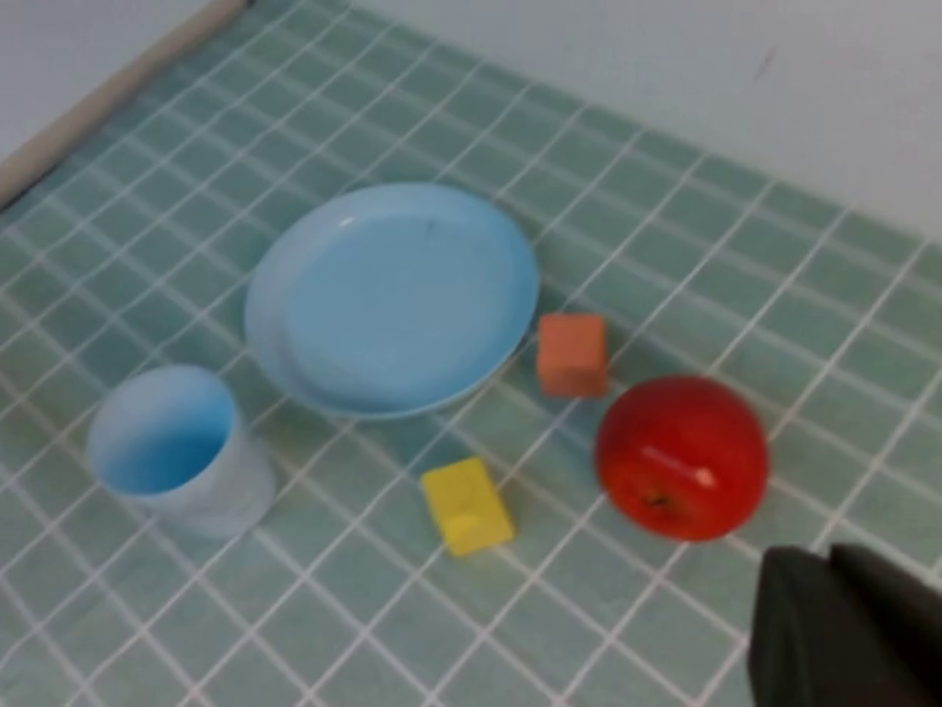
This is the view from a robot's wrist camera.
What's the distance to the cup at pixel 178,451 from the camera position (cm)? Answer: I'd estimate 48.8 cm.
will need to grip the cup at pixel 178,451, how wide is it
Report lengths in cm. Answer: 10.1 cm wide.
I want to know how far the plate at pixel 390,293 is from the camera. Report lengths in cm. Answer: The depth is 56.7 cm.
